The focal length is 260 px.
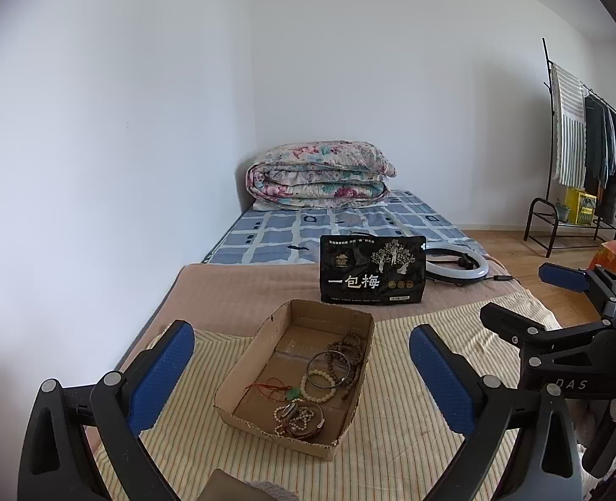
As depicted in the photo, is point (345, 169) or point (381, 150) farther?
point (381, 150)

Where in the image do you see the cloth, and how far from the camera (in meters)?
[404,449], 0.255 meters

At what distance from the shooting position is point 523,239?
5.277 ft

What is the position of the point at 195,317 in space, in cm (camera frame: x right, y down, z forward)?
(-24.8, 14.9, 52.5)

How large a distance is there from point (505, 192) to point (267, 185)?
6.162 feet

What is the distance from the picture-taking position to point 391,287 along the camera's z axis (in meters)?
0.546

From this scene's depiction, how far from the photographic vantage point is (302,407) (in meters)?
0.331

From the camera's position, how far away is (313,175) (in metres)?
1.245

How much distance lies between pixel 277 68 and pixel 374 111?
70.0cm

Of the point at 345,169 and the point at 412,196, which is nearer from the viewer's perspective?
the point at 345,169

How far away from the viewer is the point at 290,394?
0.348m

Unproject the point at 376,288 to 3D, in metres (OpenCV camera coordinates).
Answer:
(0.149, 0.082, 0.553)

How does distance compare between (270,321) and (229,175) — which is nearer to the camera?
(270,321)

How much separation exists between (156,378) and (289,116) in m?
1.723

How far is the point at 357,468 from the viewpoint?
23.9 centimetres

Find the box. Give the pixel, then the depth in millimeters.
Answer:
[242, 379], 347 millimeters

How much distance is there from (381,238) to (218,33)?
1.100 m

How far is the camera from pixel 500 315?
131 mm

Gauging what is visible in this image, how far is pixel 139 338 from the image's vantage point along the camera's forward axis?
0.460 metres
